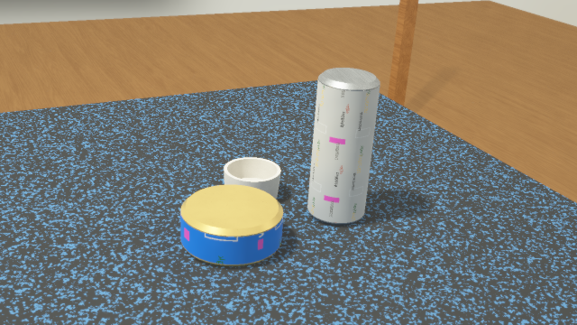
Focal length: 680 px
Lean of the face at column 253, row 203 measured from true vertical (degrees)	90
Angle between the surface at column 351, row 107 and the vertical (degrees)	0
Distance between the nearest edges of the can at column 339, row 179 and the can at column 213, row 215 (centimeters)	4
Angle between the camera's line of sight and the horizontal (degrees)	25
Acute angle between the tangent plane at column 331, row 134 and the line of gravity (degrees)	0
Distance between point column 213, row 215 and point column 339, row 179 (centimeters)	12
